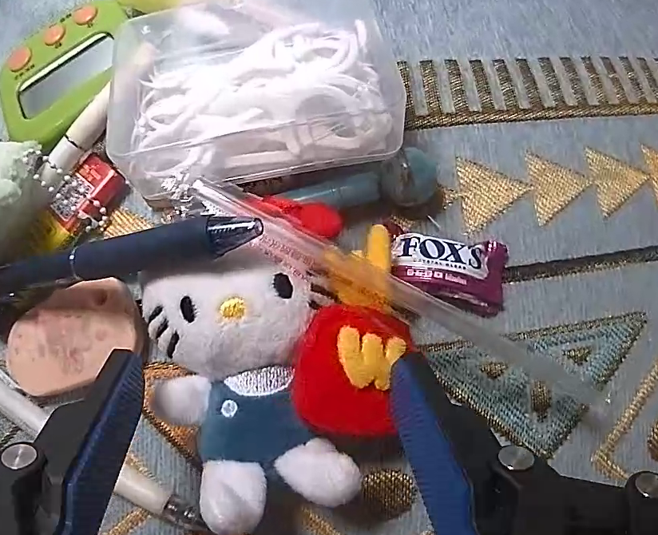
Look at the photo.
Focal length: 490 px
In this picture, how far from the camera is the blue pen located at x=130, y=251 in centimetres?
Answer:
12.4 cm
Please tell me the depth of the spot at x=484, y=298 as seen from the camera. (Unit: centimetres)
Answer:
14.6 cm
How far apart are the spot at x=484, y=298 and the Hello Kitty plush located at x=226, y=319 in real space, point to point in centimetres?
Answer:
7.8 cm
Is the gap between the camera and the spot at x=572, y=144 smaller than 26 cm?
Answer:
yes
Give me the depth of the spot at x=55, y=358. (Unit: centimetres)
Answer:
14.7 cm
